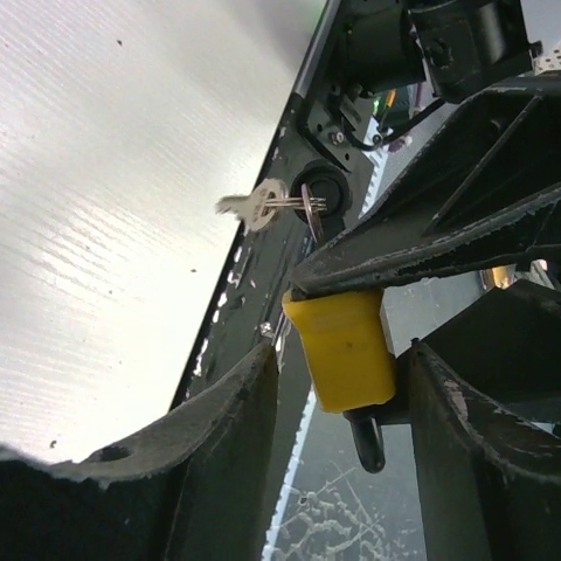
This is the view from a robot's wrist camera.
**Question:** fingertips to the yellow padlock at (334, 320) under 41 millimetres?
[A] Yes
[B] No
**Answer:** [A]

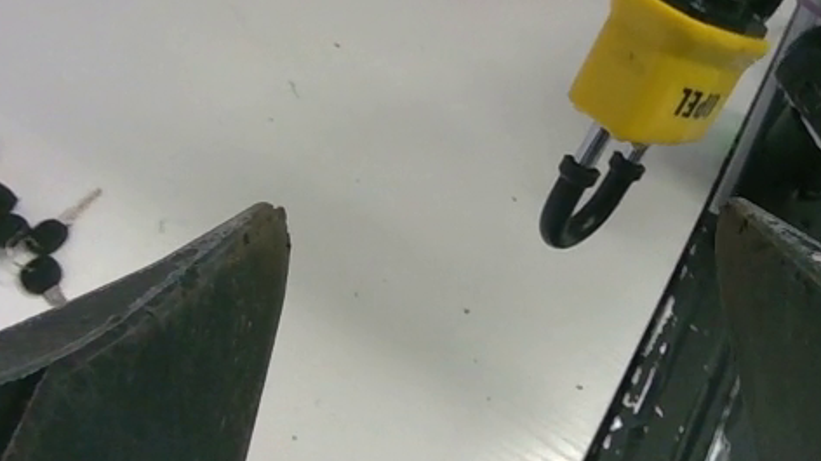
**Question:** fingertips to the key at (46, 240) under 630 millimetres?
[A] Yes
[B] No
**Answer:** [A]

